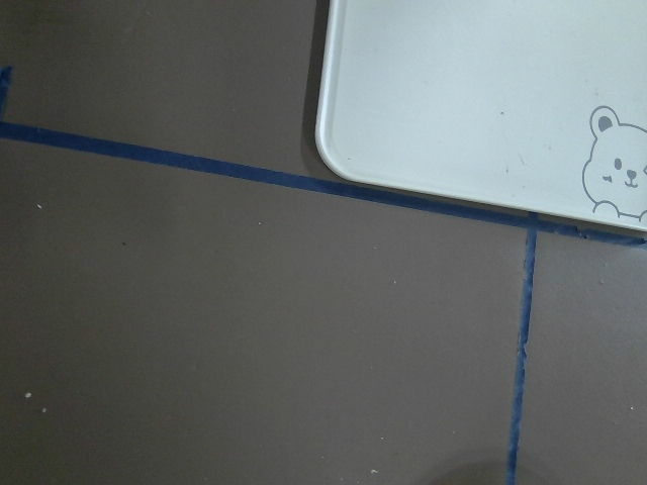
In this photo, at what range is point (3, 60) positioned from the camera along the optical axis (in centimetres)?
28.6

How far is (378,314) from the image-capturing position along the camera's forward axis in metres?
0.35

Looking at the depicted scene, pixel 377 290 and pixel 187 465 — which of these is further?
pixel 377 290

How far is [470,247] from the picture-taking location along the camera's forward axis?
0.38 m

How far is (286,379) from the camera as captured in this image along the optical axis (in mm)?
330

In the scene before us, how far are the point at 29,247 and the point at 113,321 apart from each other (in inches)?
2.64

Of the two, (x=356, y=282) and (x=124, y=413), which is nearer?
(x=124, y=413)

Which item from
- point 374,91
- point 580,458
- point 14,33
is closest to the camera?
point 14,33

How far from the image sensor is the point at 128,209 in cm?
30.3

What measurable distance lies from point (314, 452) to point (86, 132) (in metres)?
0.26

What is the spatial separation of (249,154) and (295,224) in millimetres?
59

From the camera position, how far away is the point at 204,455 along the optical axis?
1.020 feet

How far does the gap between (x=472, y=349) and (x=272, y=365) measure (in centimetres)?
16.2

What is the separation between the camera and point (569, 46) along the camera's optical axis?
1.371 ft

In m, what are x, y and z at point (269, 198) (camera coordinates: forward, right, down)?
(0.331, -0.038, -0.033)

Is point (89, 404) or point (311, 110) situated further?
point (311, 110)

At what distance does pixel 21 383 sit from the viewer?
0.28 meters

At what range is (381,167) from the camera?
0.36m

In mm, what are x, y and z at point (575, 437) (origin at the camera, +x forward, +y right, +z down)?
(404, 217, 165)

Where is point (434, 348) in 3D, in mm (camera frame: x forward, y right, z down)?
(366, 86, 80)

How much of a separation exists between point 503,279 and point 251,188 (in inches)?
8.63

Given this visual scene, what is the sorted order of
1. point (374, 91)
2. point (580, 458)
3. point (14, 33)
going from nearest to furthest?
point (14, 33), point (374, 91), point (580, 458)

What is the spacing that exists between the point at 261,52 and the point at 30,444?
11.57 inches
